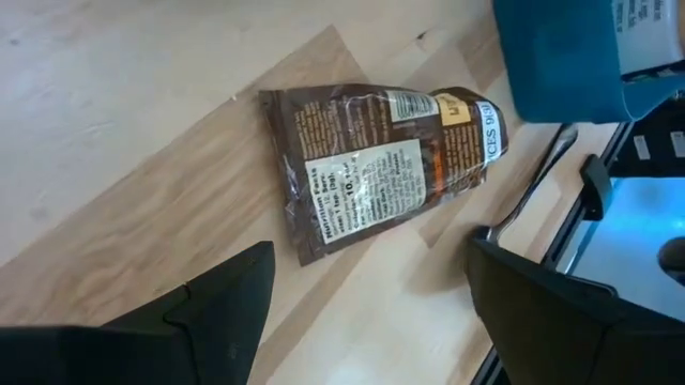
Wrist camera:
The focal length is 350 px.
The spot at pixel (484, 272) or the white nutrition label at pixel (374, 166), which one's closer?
The spot at pixel (484, 272)
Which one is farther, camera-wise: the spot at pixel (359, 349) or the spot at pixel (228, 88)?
The spot at pixel (359, 349)
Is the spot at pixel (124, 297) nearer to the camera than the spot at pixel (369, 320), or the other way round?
The spot at pixel (124, 297)
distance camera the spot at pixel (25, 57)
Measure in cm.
About 11.1 cm
